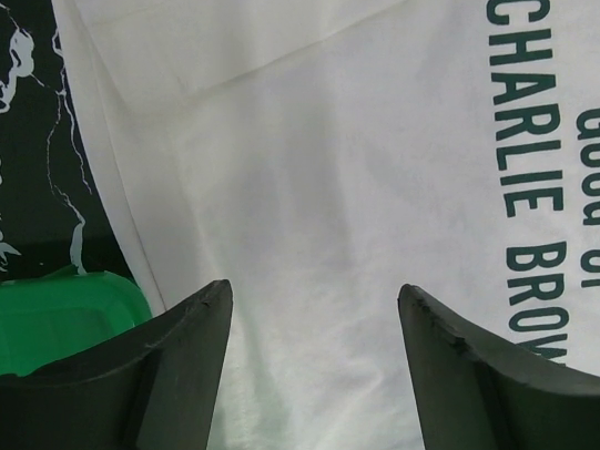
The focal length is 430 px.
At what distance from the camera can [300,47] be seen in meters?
0.202

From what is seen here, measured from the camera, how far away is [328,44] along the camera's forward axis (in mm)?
201

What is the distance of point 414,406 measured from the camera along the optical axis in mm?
224

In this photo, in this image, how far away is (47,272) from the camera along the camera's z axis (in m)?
0.223

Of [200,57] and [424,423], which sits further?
[200,57]

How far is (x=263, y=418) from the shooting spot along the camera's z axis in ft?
0.737

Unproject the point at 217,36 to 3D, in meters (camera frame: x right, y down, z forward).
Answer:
(-0.038, -0.087, 0.203)

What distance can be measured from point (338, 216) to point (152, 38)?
12.0cm

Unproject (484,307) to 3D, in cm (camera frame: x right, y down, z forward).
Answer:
(9.4, 4.2, 21.5)

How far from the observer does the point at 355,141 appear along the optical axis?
207 mm

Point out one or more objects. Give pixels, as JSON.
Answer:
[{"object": "tray", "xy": [42, 319]}]

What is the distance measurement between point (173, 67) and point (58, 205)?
3.49 inches

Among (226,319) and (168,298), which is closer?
(226,319)

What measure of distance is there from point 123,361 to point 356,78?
0.541 ft

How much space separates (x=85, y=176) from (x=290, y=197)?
0.100 meters

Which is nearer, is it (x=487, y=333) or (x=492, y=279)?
(x=487, y=333)

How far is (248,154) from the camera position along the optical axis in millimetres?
210

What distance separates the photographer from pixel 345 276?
21.7 cm
